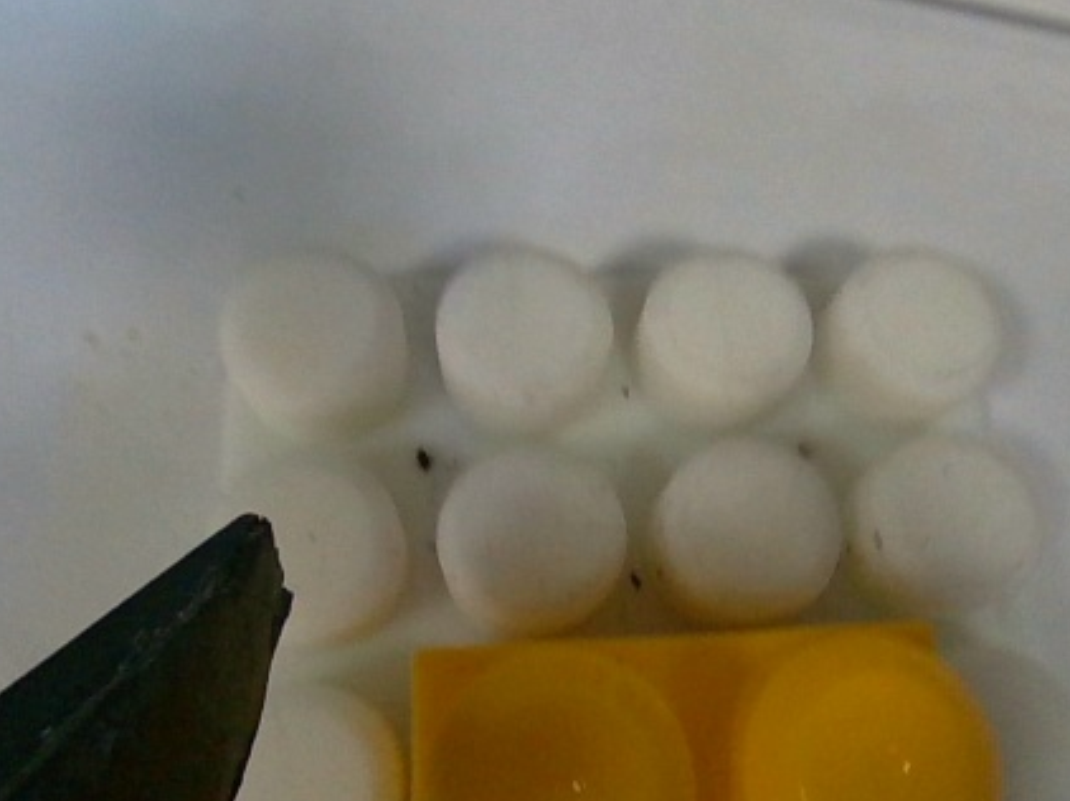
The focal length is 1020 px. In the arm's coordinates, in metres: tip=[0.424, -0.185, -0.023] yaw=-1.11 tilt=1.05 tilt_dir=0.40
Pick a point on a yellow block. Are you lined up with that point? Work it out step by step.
Yellow block: at (685, 774)
Where the gripper would land if it went straight down: (619, 666)
Gap right in the picture ≈ 0.000 m
Gap up in the picture ≈ -0.020 m
Picture right, in the arm's axes = (cos(yaw), sin(yaw)) = (cos(-1.11), sin(-1.11)) = (0.445, -0.896)
Picture up, in the arm's axes = (-sin(yaw), cos(yaw)) = (0.896, 0.445)
Move = gap right * picture right + gap up * picture up = 0.000 * (0.445, -0.896) + (-0.020) * (0.896, 0.445) = (-0.018, -0.009) m
New position = tip + move = (0.424, -0.185) + (-0.018, -0.009) = (0.406, -0.194) m
Distance to move = sqrt((-0.018)^2 + (-0.009)^2) = 0.02012 m
Lined up (within 0.02 m)? 0.02012 >= 0.02, so no
